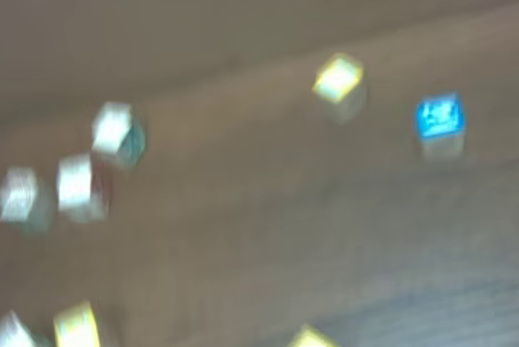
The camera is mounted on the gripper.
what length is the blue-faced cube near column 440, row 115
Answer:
4.5 cm
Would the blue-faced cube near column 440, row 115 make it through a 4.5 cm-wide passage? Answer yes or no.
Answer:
Yes
